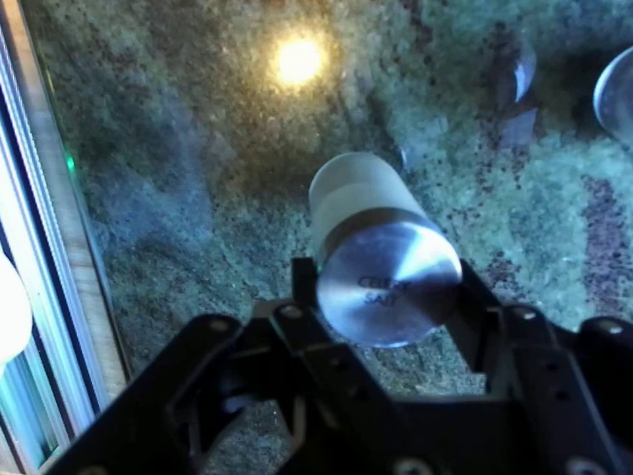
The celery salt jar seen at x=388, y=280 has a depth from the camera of 15 centimeters.
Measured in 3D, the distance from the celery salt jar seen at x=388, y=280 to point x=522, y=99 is 13 centimeters.
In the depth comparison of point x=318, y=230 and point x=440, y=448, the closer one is point x=440, y=448.
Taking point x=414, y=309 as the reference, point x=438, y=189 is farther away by 11 centimeters.
